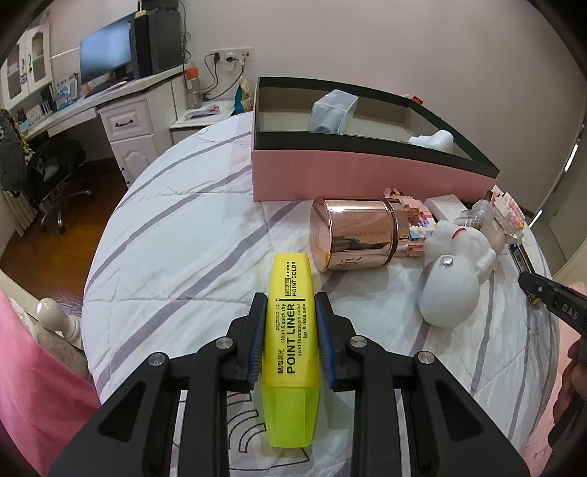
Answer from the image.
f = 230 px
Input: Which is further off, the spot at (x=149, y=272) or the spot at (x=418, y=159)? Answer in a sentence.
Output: The spot at (x=418, y=159) is further.
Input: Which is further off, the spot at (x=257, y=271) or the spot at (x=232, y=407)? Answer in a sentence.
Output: The spot at (x=257, y=271) is further.
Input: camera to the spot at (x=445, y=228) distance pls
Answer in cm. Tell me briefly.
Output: Estimated at 12.6 cm.
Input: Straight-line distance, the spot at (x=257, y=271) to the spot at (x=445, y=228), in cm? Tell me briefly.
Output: 12.8 cm or so.
